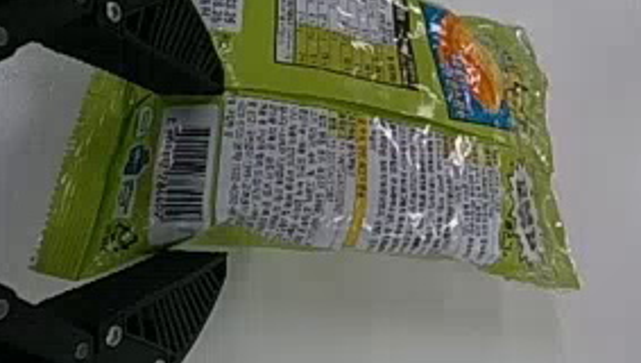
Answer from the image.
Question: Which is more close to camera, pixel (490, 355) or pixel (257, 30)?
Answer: That's pixel (257, 30).

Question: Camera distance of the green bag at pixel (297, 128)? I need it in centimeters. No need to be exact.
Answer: That's 19 centimetres.

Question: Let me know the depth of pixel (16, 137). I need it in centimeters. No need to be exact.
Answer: 21 centimetres, roughly.

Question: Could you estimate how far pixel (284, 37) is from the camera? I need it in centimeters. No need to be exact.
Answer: Around 21 centimetres.

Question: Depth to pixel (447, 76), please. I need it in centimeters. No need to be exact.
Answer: Close to 23 centimetres.

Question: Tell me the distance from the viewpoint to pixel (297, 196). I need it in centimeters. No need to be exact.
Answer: Maybe 19 centimetres.

